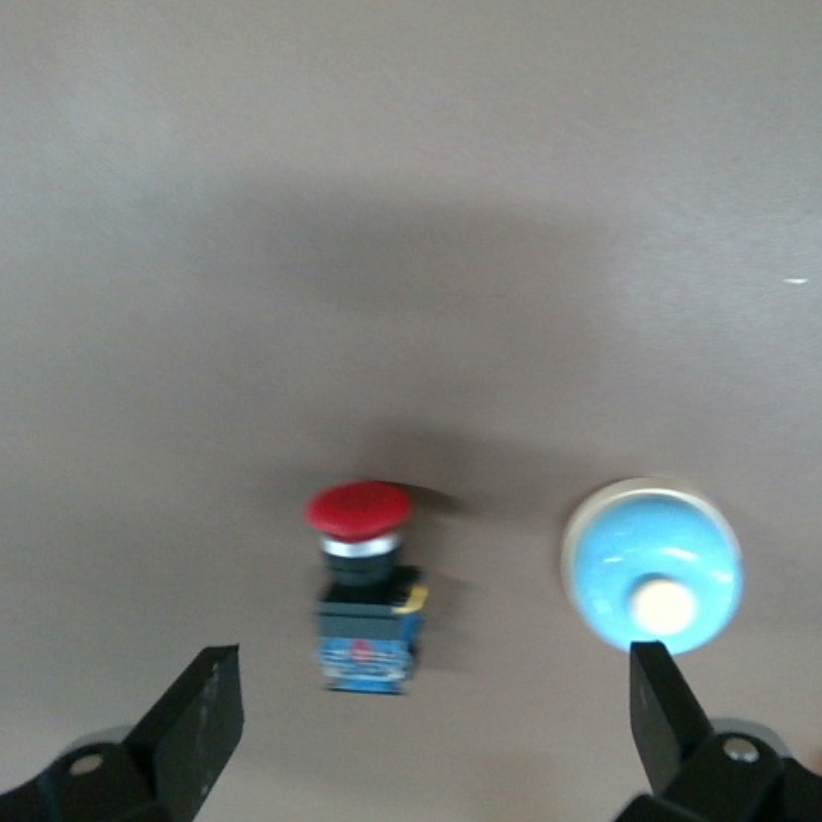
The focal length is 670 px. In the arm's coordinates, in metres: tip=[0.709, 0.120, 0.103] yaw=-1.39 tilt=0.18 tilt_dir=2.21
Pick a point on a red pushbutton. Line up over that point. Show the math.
Red pushbutton: pixel (355, 512)
Where the gripper would land: (491, 512)
Offset right in the image ≈ -0.048 m
Offset up in the image ≈ 0.007 m
Image right, in the arm's axes = (cos(yaw), sin(yaw)) = (cos(-1.39), sin(-1.39)) = (0.180, -0.984)
Image up, in the arm's axes = (-sin(yaw), cos(yaw)) = (0.984, 0.180)
Move = offset right × image right + offset up × image up = -0.048 × (0.180, -0.984) + 0.007 × (0.984, 0.180) = (-0.002, 0.048) m
Goal = tip + move = (0.709, 0.120) + (-0.002, 0.048) = (0.707, 0.168) m
Length of the move = √((-0.002)² + 0.048²) = 0.048 m
Lined up before moving (within 0.02 m)? 0.048 ≥ 0.02, so no
